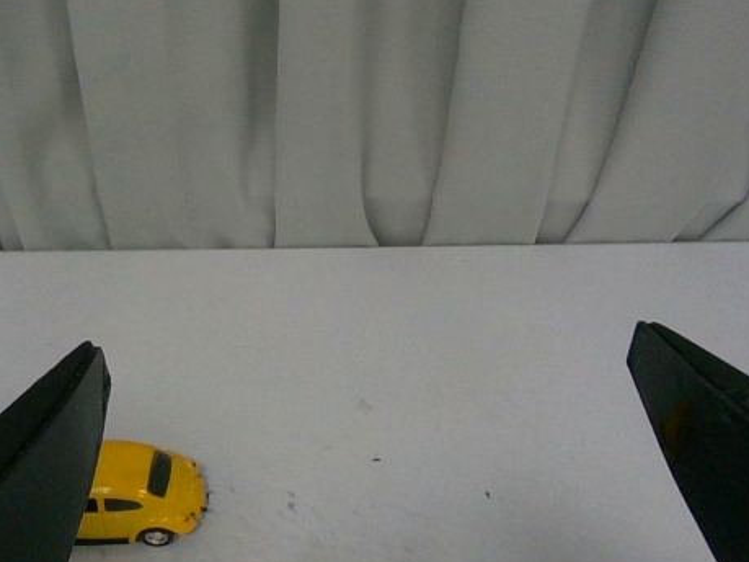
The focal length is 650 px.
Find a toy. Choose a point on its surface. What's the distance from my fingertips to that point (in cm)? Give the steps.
Where the fingertips would meet: pixel (338, 346), depth ≈ 10.0 cm
Toy: pixel (147, 499), depth ≈ 31.9 cm
Forward = object depth − fingertip depth = 31.9 − 10.0 = 21.9 cm
Right of the fingertips ≈ -7.7 cm
Down from the fingertips ≈ 12.5 cm
Total distance = √(forward² + right² + down²) = √(21.9² + (-7.7)² + 12.5²) = 26.4 cm
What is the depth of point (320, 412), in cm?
41.8
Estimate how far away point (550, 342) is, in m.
0.468
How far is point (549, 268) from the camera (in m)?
0.540
